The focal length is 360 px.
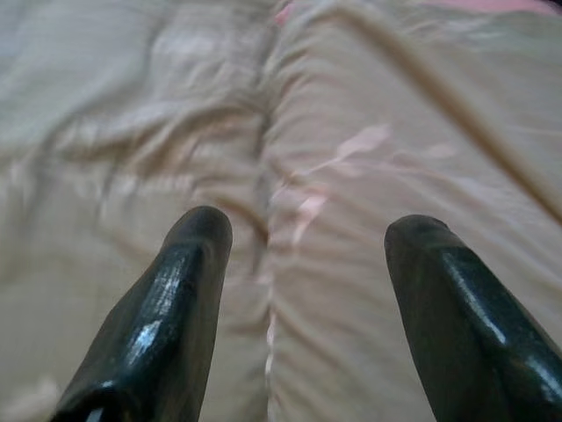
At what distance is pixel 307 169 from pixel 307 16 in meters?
0.209

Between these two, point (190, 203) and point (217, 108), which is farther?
point (217, 108)

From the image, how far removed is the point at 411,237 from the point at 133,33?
1.535ft

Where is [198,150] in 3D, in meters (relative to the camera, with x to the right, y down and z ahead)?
(-0.088, -0.062, 0.359)

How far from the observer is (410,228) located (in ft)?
0.301

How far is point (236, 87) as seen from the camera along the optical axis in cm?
42.3

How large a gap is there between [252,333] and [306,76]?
0.771 ft

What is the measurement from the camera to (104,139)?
340 millimetres

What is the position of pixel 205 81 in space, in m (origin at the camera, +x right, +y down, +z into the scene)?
(-0.094, -0.154, 0.416)

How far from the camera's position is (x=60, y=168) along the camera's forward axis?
1.031ft

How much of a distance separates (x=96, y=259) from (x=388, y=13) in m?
0.373

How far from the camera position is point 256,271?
306 mm

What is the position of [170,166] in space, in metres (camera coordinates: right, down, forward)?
(-0.110, -0.044, 0.343)

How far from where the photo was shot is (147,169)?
33.6 centimetres

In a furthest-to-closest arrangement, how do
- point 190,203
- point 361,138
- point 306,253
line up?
1. point 190,203
2. point 361,138
3. point 306,253

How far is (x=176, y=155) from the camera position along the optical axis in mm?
351

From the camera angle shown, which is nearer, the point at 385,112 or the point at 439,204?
the point at 439,204

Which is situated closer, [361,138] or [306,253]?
[306,253]

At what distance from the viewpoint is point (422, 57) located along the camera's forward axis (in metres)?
0.335

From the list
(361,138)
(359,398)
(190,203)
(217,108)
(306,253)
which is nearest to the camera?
(359,398)

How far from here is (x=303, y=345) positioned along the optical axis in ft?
0.686

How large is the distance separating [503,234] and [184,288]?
24.2 centimetres

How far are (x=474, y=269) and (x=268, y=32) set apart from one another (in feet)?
1.668
